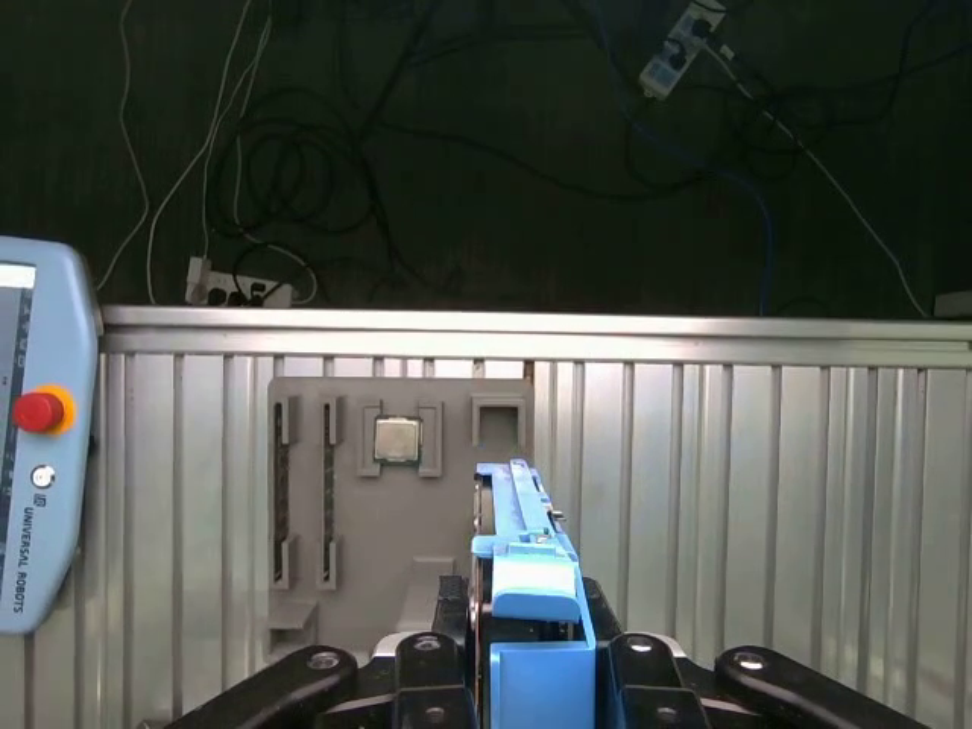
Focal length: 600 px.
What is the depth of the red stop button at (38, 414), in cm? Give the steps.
Actual span ≈ 2.8 cm
Edge pixels: (38, 392), (38, 432)
Span in pixels = 432 − 392 = 40 px
Depth = focal length × actual span ÷ span in pixels = 600 × 2.8 ÷ 40 = 42.0 cm
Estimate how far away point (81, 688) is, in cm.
47.7
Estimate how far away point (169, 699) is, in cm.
47.8
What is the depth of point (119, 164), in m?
1.30
